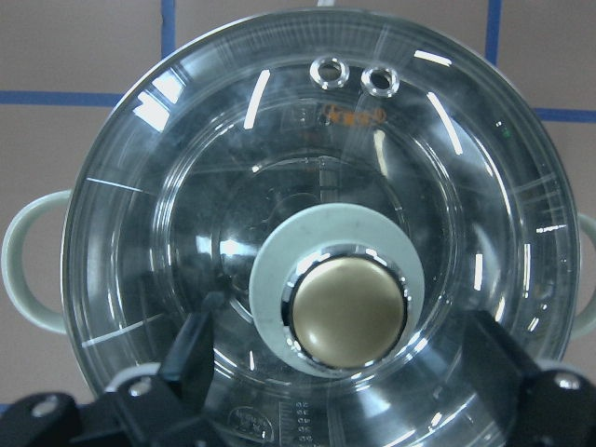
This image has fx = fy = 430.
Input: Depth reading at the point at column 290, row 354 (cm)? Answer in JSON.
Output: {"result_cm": 13.2}
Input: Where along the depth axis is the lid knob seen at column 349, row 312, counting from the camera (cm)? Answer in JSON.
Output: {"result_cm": 12.5}
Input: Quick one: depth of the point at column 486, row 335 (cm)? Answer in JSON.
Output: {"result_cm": 12.7}
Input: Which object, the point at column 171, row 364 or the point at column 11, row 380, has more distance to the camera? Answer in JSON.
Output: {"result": "point at column 11, row 380"}
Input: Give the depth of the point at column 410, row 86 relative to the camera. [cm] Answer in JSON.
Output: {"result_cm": 18.0}
